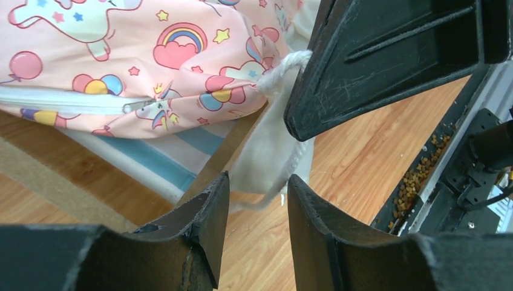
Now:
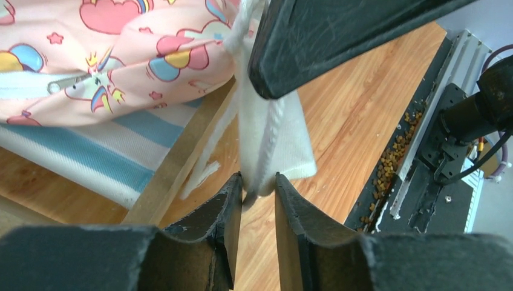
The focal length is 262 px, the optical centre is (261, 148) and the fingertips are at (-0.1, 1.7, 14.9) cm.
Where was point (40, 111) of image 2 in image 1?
[116, 126]
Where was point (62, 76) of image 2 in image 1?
[134, 100]
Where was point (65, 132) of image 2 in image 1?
[131, 141]
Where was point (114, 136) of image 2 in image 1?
[168, 145]
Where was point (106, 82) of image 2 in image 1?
[166, 107]
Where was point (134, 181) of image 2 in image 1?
[178, 181]
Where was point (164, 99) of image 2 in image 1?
[208, 122]
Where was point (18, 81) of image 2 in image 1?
[102, 102]
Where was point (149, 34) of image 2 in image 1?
[199, 73]
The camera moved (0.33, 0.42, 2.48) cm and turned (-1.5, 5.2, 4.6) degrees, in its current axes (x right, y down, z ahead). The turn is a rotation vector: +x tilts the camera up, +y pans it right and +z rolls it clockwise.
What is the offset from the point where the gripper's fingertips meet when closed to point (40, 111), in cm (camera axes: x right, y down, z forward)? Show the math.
Match in image 1: (116, 126)
Lens distortion: small
Without the rotation = (116, 126) rotated by (1.5, -5.2, -4.6) degrees = (81, 131)
Parallax in x = 81 - 40 = 41 px
Pixels from centre = 81 - 261 = -180 px
Depth = (focal length · move right - pixels from centre · move ahead) / parallax = (262 · 0.33 - (-180) · 2.48) / 41 = (86.46 - (-446.4)) / 41 = 532.86 / 41 = 13.0 cm
Right of the camera = (x - centre x) · depth / focal length = (40 - 261) · 13.0 / 262 = -11.0 cm
Down from the camera = (y - centre y) · depth / focal length = (111 - 148) · 13.0 / 262 = -1.8 cm
Offset = (right, down, depth) - fingertips = (-11.0, -1.8, 13.0) - (-0.1, 1.7, 14.9) = (-10.9, -3.5, -1.9) cm
Between the fingers? no
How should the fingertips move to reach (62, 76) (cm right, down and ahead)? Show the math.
Match in image 1: (134, 100)
Lens distortion: too large to triangulate
Estimated depth ≈ 13.9 cm
Right of the camera = (x - centre x) · depth / focal length = (62 - 261) · 13.9 / 262 = -10.6 cm
Down from the camera = (y - centre y) · depth / focal length = (76 - 148) · 13.9 / 262 = -3.8 cm
Offset = (right, down, depth) - fingertips = (-10.6, -3.8, 13.9) - (-0.1, 1.7, 14.9) = (-10.5, -5.5, -1.0) cm
Between the fingers? no
